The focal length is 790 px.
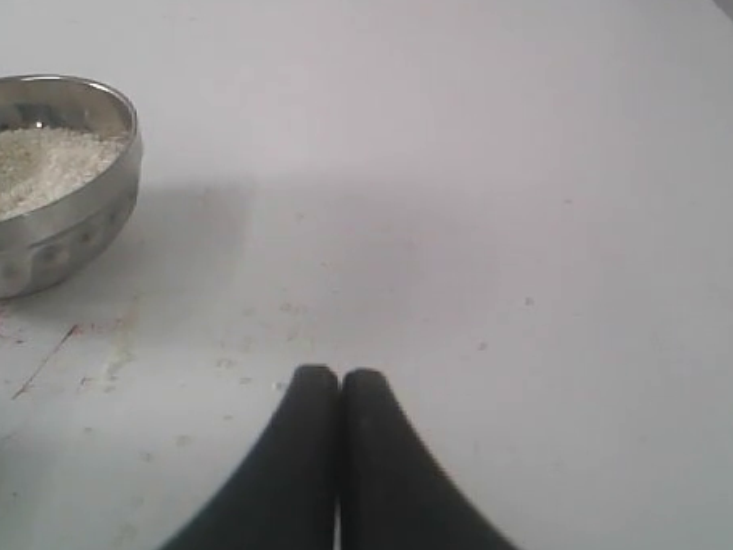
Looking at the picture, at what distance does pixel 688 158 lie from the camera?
0.48m

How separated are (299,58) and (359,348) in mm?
534

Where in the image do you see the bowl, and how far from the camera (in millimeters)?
(5,258), 337 millimeters

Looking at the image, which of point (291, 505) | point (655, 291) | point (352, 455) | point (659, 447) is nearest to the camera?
point (291, 505)

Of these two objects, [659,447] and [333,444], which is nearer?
[333,444]

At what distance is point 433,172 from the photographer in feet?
1.57

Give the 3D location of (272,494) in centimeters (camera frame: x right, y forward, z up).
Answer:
(-0.9, 7.9, -2.1)

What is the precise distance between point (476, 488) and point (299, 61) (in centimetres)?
39.5

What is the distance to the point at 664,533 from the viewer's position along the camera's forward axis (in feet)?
0.97

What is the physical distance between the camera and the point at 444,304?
1.279ft

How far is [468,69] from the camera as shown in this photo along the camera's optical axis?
0.59m

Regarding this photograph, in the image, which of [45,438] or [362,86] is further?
[362,86]

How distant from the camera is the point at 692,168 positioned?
18.75 inches

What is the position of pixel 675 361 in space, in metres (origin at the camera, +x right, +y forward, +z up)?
(0.136, 0.360, -0.037)

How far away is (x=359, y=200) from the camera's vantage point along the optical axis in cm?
45.8

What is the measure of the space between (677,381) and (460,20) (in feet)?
1.34

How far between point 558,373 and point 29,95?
300 millimetres

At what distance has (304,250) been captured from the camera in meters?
0.42
